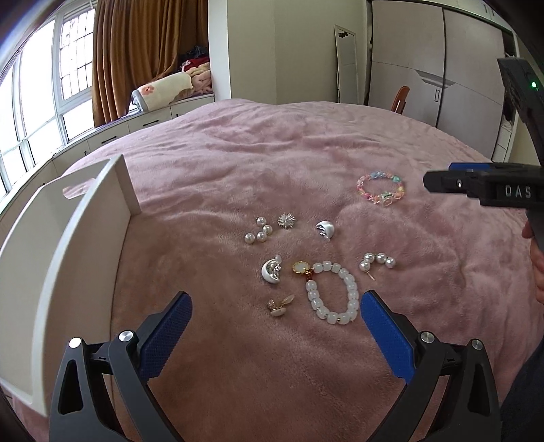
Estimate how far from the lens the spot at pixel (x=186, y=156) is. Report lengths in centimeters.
39.2 cm
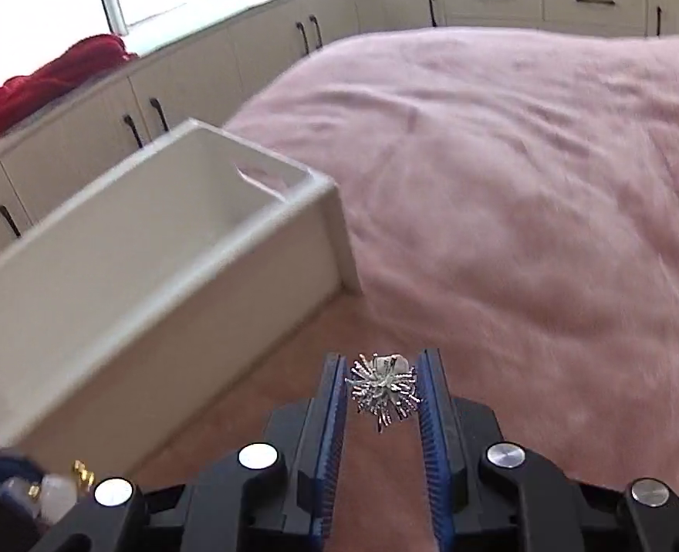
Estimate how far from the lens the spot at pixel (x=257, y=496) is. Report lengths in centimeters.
7.6 cm
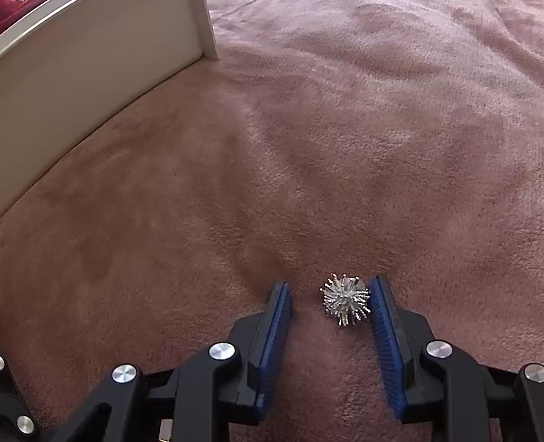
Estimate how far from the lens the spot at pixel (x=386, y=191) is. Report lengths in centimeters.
13.0 cm
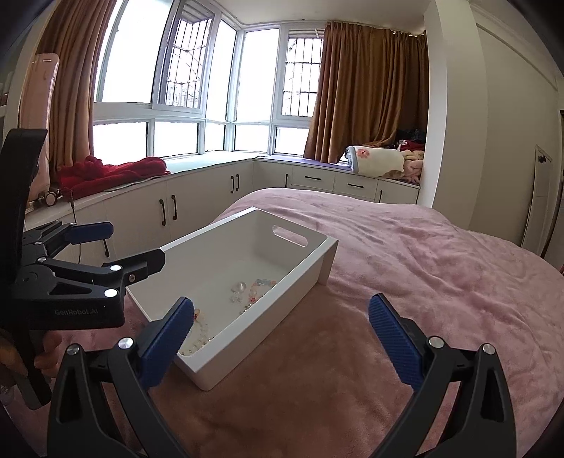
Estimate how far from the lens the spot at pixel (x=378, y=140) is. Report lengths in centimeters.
184.1 cm
